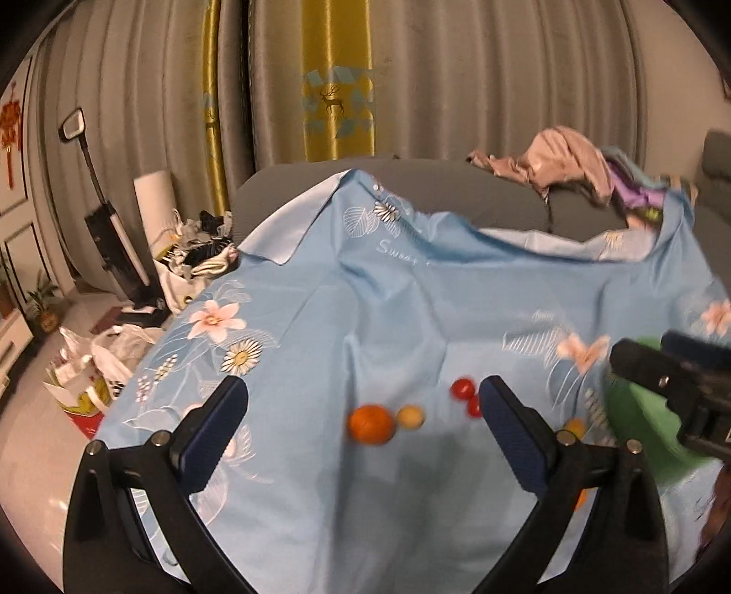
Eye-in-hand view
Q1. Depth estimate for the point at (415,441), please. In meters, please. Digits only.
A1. 0.246

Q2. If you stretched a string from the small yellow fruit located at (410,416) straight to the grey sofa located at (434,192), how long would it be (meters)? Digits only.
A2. 0.462

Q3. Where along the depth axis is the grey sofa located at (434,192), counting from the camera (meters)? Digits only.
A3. 0.551

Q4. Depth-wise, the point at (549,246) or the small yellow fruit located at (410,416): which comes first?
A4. small yellow fruit located at (410,416)

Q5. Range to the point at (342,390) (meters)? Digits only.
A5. 0.271

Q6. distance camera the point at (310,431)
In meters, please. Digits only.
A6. 0.258

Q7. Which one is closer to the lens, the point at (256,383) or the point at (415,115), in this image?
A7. point at (256,383)

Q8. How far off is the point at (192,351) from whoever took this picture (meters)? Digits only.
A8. 0.341

